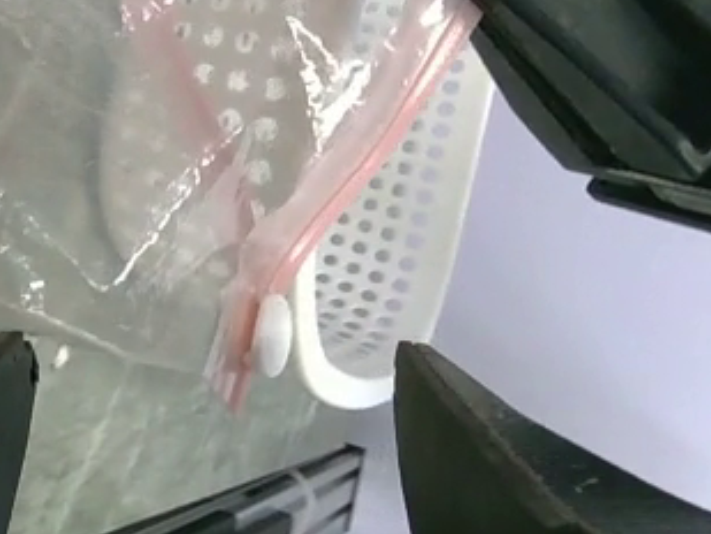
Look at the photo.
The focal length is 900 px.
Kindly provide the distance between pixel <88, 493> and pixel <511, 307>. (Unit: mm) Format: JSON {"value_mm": 461}
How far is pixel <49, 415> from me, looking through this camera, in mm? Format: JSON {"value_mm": 294}
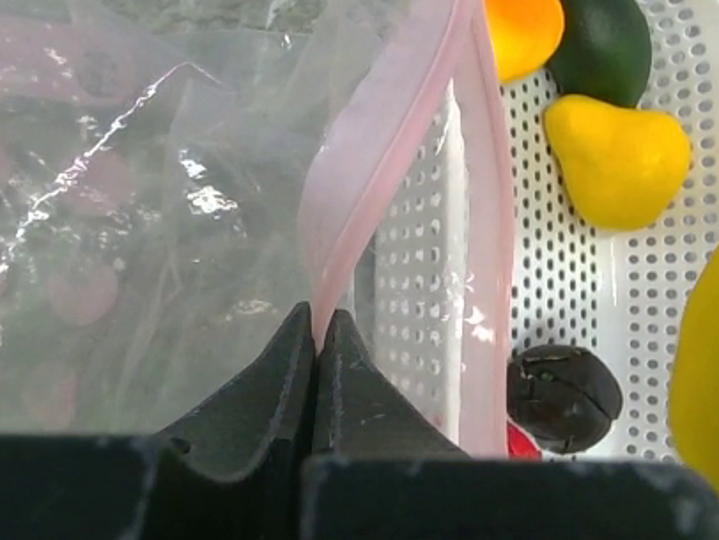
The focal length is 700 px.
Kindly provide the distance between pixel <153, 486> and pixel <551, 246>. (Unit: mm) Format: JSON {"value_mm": 414}
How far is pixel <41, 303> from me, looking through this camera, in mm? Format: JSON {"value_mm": 264}
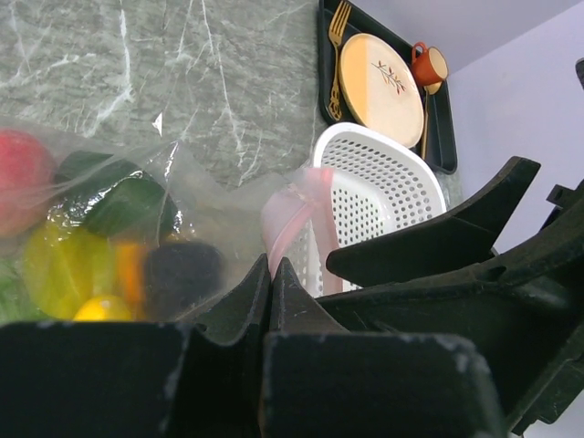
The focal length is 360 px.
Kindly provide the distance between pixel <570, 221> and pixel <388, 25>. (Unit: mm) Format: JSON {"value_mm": 670}
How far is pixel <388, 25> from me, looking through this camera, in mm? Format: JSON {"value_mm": 656}
